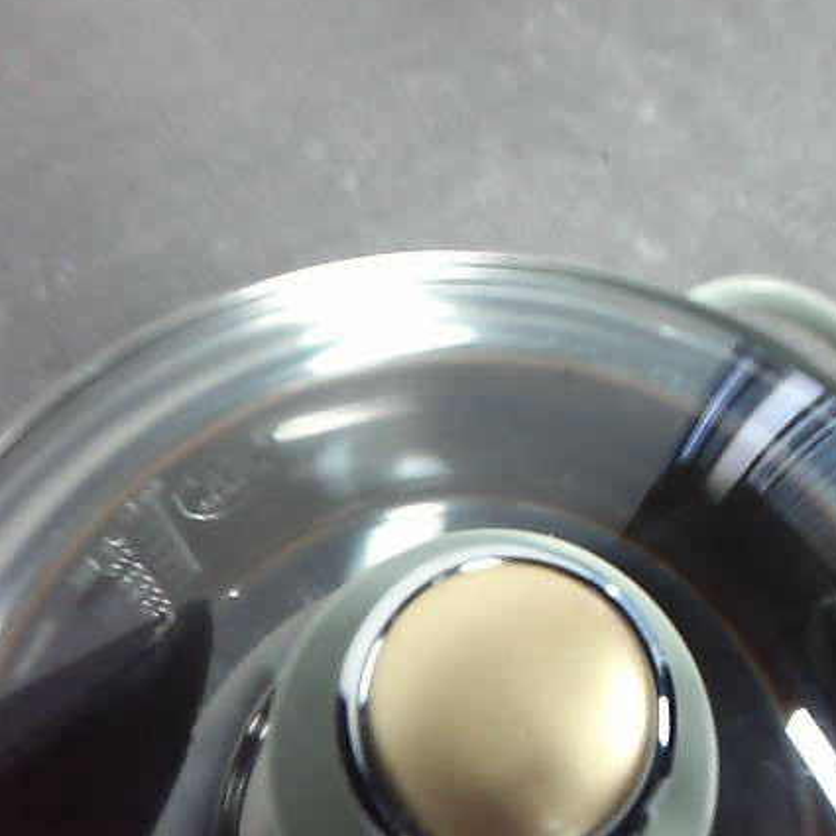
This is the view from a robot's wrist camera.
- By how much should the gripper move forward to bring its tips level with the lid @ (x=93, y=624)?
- 2 inches
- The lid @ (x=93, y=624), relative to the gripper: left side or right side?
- left
